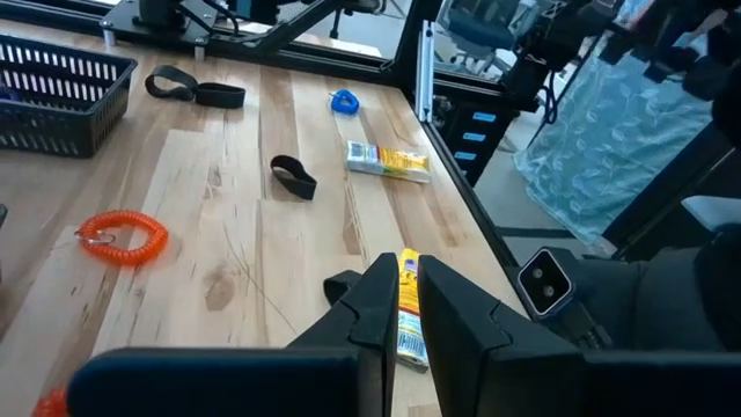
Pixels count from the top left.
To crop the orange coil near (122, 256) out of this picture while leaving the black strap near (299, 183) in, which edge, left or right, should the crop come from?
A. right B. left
B. left
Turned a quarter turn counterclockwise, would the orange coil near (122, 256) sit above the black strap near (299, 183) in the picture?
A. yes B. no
B. no
